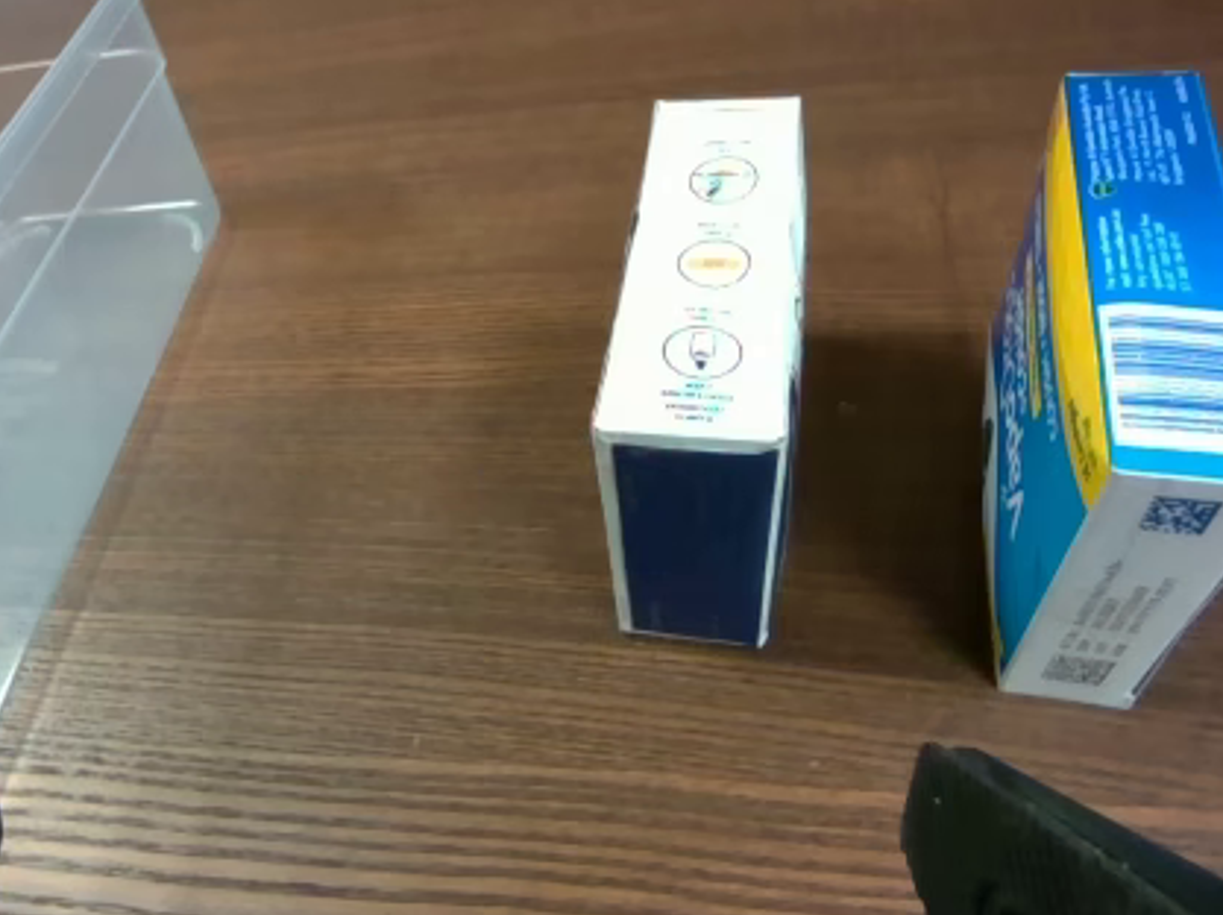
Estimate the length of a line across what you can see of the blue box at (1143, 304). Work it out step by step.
True size ≈ 12.8 cm
Opposite edges: (1143, 74), (1143, 690)
Size in the image = 690 - 74 = 616 px
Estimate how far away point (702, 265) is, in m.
0.19
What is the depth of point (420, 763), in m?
0.22
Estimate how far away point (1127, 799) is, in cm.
19.1
